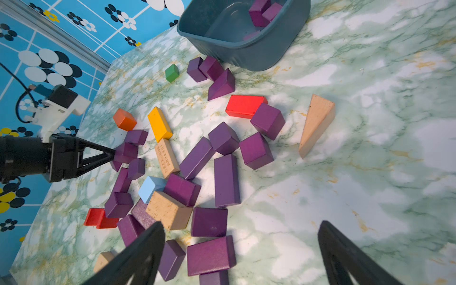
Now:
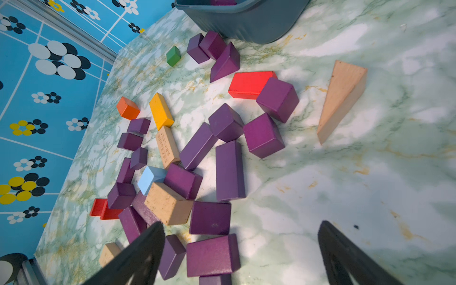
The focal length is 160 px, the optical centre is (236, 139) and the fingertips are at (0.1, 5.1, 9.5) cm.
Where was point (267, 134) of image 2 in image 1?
[260, 150]
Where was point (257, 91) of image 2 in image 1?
[251, 112]
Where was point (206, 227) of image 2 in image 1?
[206, 230]
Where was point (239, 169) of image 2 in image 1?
[235, 179]
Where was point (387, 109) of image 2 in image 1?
[350, 132]
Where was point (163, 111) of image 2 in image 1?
[163, 125]
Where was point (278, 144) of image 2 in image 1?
[268, 157]
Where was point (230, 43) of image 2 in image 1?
[227, 69]
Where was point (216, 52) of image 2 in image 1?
[214, 74]
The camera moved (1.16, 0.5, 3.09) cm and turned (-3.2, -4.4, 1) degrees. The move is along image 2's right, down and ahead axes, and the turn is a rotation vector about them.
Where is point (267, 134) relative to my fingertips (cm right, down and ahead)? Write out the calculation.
In image 1: (260, 150)
Lens distortion: small
With the camera's turn undone = (260, 150) rotated by (3.2, 4.4, -1) degrees = (273, 141)
Parallax in y = 141 - 134 = 7 px, too small to triangulate
Depth by eye ≈ 14.7 cm
Right of the camera = (x - centre x) × depth / focal length = (267 - 236) × 14.7 / 160 = 2.8 cm
Down from the camera = (y - centre y) × depth / focal length = (134 - 139) × 14.7 / 160 = -0.5 cm
From the fingertips = (right, down, depth) - fingertips = (2.8, -0.5, 14.7) - (0.1, 5.1, 9.5) = (2.7, -5.6, 5.2) cm
Would the fingertips close on that exact spot? no
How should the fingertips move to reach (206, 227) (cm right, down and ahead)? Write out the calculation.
In image 1: (206, 230)
Lens distortion: small
With the camera's turn undone = (206, 230) rotated by (3.2, 4.4, -1) degrees = (221, 218)
Parallax in x = 221 - 206 = 15 px
Pixels from centre = 221 - 236 = -15 px
Depth = (focal length × move right - pixels from centre × move ahead) / parallax = (160 × 1.16 - (-15) × 3.09) / 15 = (185.6 - (-46.35)) / 15 = 231.95 / 15 = 15.5 cm
Right of the camera ≈ -3.0 cm
Down from the camera ≈ 8.0 cm
From the fingertips = (right, down, depth) - fingertips = (-3.0, 8.0, 15.5) - (0.1, 5.1, 9.5) = (-3.1, 2.9, 6.0) cm
Would the fingertips close on that exact spot? no
